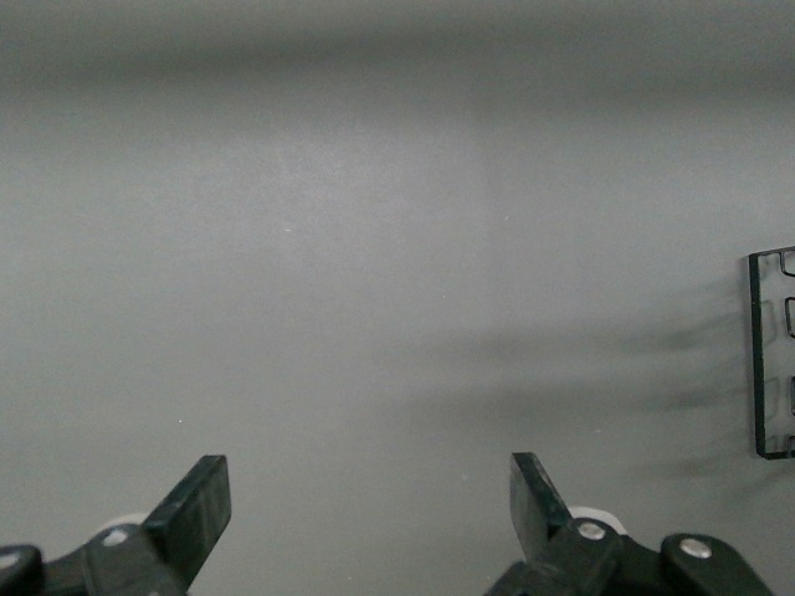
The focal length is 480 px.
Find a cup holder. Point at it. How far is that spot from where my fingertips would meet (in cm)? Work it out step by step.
Where the fingertips would meet: pixel (371, 485), depth ≈ 16.4 cm
Cup holder: pixel (769, 360), depth ≈ 51.9 cm
Ahead = object depth − fingertip depth = 51.9 − 16.4 = 35.5 cm
Right of the fingertips ≈ 41.1 cm
Down from the fingertips ≈ 0.0 cm
Total distance = √(ahead² + right² + down²) = √(35.5² + 41.1² + 0.0²) = 54.3 cm
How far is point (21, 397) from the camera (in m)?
0.551
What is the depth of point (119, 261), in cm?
52.8
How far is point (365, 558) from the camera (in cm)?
56.2
